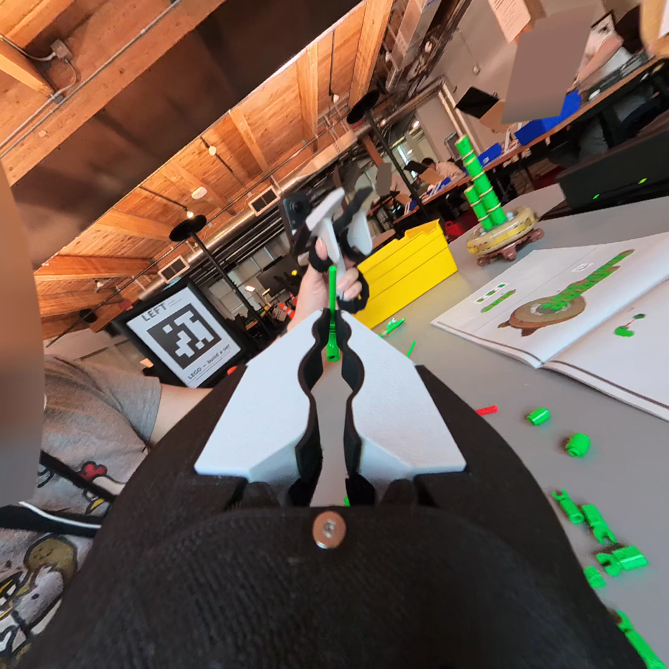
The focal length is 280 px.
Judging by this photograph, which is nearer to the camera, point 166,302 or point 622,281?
point 622,281

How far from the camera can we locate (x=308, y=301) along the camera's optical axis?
1.238 ft

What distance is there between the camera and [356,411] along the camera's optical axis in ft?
0.256

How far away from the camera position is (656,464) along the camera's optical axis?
128 mm

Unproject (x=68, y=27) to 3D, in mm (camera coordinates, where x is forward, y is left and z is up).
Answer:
(2187, 2076, 2396)

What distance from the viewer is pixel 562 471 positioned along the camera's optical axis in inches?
5.84

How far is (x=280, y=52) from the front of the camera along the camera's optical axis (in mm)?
2370

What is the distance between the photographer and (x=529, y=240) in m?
0.435

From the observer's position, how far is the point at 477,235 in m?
0.449

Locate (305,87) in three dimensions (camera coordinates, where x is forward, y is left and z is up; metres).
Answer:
(4.512, 0.473, 3.974)

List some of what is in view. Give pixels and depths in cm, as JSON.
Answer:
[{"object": "yellow bin", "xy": [409, 268], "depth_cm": 52.2}, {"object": "part-built green bamboo model", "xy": [483, 184], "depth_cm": 40.5}, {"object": "open instruction booklet", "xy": [579, 325], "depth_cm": 22.0}]

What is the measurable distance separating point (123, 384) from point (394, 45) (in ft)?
20.482

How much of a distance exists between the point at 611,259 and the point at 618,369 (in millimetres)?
160

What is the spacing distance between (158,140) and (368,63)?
4.337m

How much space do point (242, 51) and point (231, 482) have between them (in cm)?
340.2

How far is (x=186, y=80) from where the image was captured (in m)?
2.370

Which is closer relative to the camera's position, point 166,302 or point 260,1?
point 166,302

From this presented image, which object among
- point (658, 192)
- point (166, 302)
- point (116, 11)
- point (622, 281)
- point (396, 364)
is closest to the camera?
point (396, 364)
